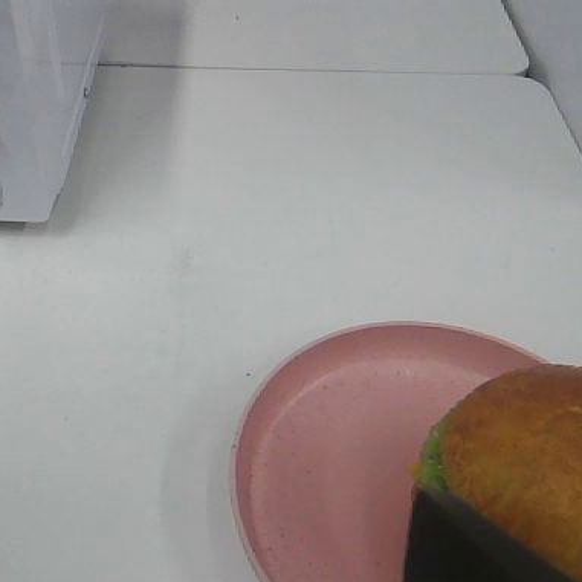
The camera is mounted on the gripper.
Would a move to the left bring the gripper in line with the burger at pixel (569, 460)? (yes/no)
no

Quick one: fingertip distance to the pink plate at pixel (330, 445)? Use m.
0.303 metres

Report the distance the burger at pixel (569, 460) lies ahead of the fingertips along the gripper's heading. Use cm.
14.6 centimetres

